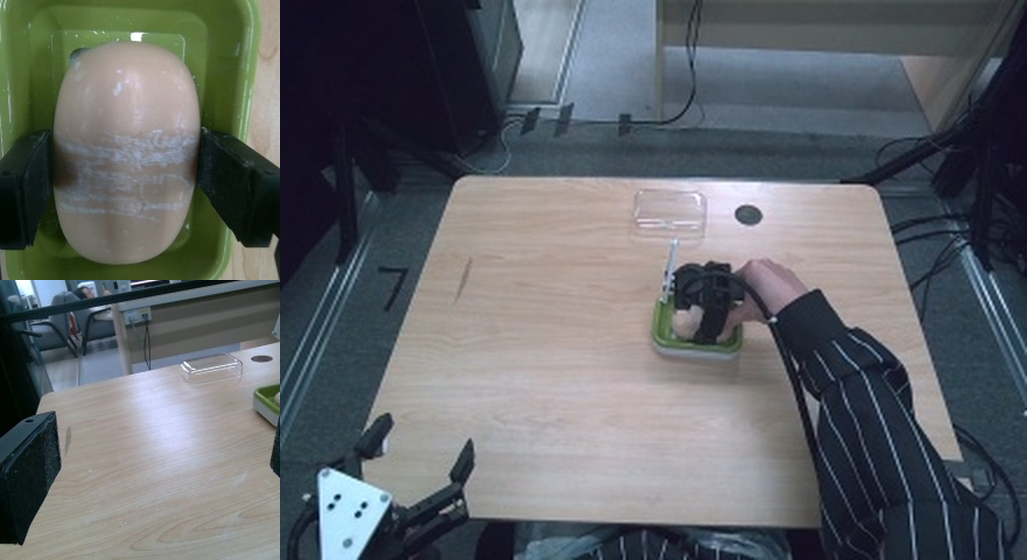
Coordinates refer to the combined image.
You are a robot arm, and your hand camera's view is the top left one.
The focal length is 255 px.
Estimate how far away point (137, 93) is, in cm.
7.3
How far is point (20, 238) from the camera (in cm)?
6.4
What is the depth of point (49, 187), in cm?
8.4
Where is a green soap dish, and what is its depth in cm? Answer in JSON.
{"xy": [0, 75], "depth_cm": 8.3}
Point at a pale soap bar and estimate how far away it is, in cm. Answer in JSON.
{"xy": [126, 152], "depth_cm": 7.6}
